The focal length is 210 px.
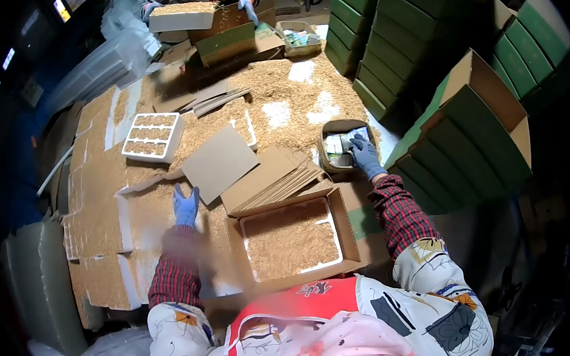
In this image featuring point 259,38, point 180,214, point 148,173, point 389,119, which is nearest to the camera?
point 180,214

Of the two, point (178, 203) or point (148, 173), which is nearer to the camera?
point (178, 203)

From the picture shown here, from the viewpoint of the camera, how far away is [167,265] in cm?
36.8

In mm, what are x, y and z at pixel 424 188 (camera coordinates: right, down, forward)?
(413, 31, 511)

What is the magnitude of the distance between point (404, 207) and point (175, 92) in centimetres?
97.7

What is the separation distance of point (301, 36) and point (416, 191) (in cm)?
92.1

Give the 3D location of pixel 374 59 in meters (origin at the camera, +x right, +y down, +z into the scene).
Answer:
(0.317, -0.425, 0.603)

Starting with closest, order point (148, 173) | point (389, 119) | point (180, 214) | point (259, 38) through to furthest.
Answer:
1. point (180, 214)
2. point (148, 173)
3. point (389, 119)
4. point (259, 38)

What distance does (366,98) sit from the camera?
0.777 meters

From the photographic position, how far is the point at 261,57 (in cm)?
85.1

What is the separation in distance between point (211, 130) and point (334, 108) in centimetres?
49.8

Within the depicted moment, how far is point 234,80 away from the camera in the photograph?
2.633ft

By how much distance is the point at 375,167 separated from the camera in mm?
512

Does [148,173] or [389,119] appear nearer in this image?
[148,173]

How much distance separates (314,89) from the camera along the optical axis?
83.9 centimetres

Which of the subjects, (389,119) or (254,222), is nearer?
(254,222)

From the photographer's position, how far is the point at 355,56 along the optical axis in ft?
2.276

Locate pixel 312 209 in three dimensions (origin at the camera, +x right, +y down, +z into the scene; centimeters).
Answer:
(7.1, 8.2, 53.4)

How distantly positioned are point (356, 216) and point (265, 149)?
15.39 inches

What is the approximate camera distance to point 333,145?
0.697 metres

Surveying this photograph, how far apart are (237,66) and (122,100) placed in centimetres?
73.2

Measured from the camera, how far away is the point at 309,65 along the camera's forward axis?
2.903 feet

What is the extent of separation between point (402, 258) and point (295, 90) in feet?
2.415
